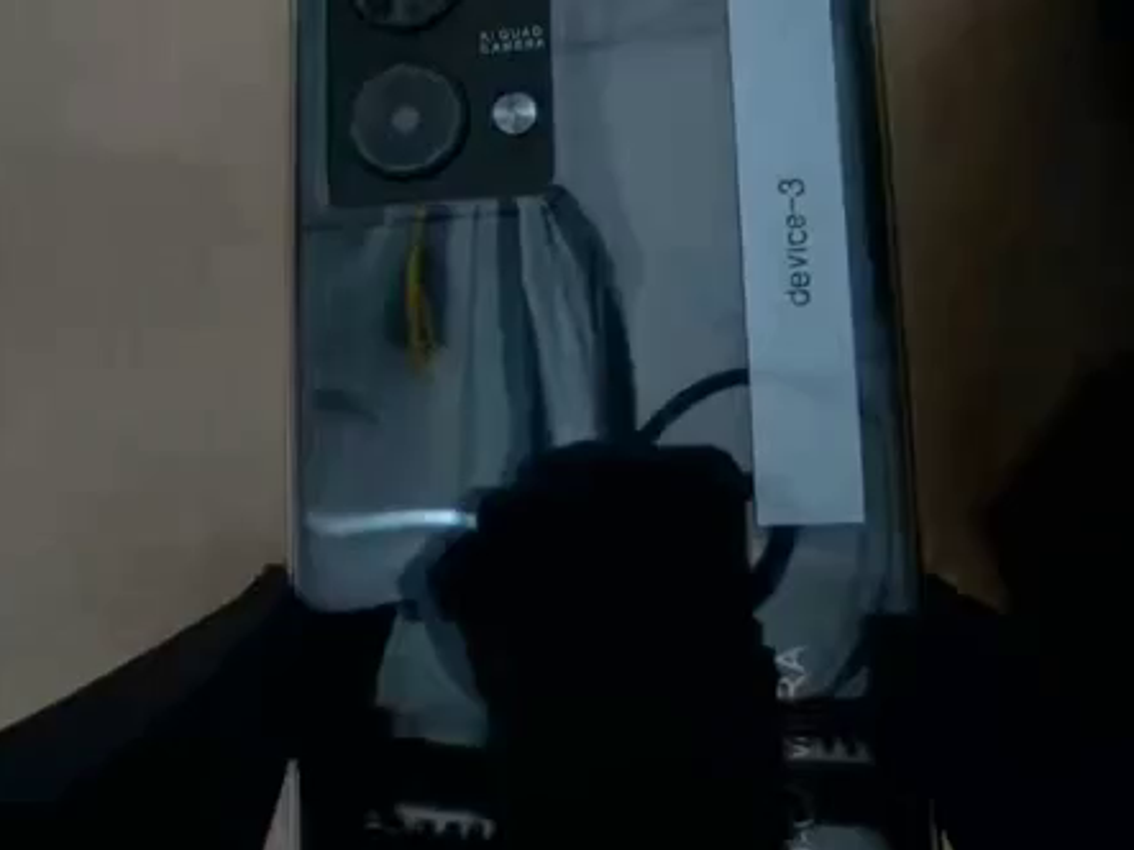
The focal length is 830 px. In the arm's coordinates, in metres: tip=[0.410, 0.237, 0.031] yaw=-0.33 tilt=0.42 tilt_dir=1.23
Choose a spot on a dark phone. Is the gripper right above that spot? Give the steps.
Dark phone: pixel (559, 334)
Spot straight below the gripper: (595, 605)
Error right in the picture ~ -0.005 m
Error up in the picture ~ 0.031 m
Picture right, in the arm's axes = (cos(yaw), sin(yaw)) = (cos(-0.33), sin(-0.33)) = (0.946, -0.324)
Picture up, in the arm's axes = (-sin(yaw), cos(yaw)) = (0.324, 0.946)
Move = error right * picture right + error up * picture up = -0.005 * (0.946, -0.324) + 0.031 * (0.324, 0.946) = (0.005, 0.031) m
Goal = tip + move = (0.410, 0.237) + (0.005, 0.031) = (0.415, 0.268) m
Length of the move = sqrt(0.005**2 + 0.031**2) = 0.031 m
Lined up (within 0.02 m)? 0.031 >= 0.02, so no
